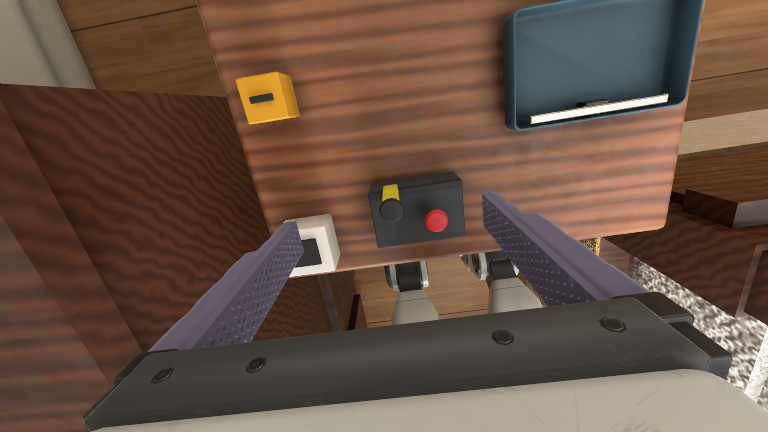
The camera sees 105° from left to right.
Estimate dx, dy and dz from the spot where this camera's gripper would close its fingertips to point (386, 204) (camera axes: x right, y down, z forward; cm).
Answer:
(-0.1, -1.7, 9.5)

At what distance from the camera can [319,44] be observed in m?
0.36

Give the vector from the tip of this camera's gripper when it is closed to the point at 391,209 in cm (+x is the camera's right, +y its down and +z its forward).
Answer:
(0.4, -1.2, 9.7)

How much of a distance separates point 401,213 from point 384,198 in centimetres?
2.8

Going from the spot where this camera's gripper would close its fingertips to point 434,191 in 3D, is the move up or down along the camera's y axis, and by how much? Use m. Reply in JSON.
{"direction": "up", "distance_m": 0.036}

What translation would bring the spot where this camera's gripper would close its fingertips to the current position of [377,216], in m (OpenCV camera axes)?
(-0.012, -0.005, 0.181)

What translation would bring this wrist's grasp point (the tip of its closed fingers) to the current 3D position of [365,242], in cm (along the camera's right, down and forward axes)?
(-3.2, 3.6, 24.9)

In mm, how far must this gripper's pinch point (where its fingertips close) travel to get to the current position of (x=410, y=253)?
263

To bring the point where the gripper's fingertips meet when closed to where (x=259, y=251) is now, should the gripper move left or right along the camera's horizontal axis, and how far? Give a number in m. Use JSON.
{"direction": "left", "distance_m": 0.073}

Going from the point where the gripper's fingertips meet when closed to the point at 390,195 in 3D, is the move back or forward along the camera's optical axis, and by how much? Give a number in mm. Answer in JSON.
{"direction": "forward", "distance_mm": 120}

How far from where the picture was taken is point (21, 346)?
0.767 feet

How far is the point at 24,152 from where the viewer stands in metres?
0.21

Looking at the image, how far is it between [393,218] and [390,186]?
0.224 ft

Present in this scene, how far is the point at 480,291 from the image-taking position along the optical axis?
142.1 cm

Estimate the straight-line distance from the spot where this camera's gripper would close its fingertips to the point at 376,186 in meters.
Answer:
0.20

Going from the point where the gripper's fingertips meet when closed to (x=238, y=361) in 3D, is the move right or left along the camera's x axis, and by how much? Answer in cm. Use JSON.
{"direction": "left", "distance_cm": 4.0}

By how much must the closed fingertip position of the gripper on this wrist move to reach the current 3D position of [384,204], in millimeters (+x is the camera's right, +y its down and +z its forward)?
(-3, -17, 95)

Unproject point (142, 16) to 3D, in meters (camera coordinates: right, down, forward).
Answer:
(-0.854, -0.705, 1.048)

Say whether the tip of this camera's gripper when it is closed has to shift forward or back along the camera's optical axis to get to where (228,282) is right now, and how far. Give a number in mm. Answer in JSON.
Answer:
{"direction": "back", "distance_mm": 72}

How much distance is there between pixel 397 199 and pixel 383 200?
0.062ft
